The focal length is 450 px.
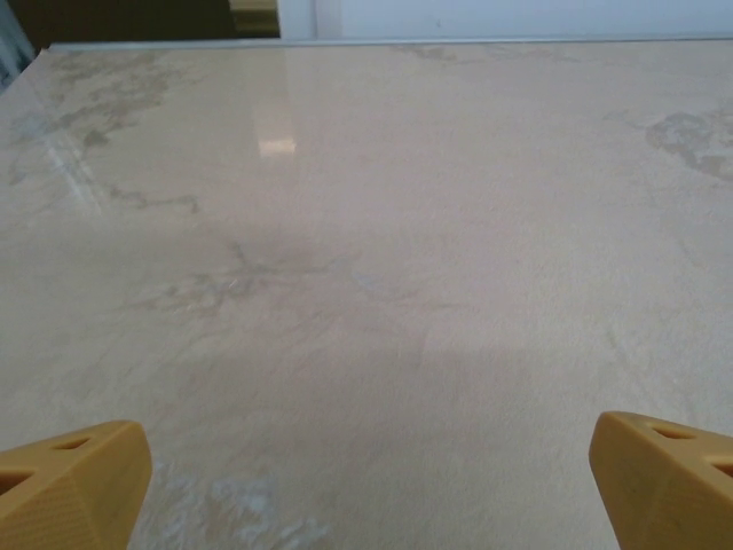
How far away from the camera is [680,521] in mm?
69

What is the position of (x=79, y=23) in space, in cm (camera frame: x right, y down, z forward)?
(-24.6, -21.7, 38.5)

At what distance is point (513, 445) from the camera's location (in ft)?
0.533

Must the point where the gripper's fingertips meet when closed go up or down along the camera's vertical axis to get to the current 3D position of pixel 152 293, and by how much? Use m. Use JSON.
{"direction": "up", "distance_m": 0.024}

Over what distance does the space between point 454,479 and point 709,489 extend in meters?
0.102

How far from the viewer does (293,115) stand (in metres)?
0.307

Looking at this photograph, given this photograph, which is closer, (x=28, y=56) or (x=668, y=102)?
(x=668, y=102)

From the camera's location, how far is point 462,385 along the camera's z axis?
0.178m

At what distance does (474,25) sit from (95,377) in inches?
17.29

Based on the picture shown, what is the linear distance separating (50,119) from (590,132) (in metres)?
0.366

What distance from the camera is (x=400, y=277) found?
21.3 centimetres

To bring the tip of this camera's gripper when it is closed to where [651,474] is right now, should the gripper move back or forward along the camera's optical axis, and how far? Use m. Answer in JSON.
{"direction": "back", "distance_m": 0.018}

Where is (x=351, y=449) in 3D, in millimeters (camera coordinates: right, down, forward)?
(-4, 65, 162)

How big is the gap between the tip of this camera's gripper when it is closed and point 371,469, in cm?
7.3

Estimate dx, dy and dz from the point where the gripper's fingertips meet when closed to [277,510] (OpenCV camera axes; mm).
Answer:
(-29, 46, 55)

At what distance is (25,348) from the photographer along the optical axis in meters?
0.190

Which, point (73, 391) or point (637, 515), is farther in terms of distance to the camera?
point (73, 391)

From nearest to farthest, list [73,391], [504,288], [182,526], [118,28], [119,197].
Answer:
1. [182,526]
2. [73,391]
3. [504,288]
4. [119,197]
5. [118,28]

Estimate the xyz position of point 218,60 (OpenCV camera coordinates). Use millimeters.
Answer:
(-117, -173, 362)

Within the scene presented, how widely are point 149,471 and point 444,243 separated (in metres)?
0.169

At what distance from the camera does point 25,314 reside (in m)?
0.201

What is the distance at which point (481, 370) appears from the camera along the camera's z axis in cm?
18.2

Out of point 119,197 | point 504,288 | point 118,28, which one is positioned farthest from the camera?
point 118,28

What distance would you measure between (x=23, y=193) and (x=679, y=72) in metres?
0.463

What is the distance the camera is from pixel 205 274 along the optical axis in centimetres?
21.6

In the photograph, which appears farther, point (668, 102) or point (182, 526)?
point (668, 102)

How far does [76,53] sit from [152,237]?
254mm
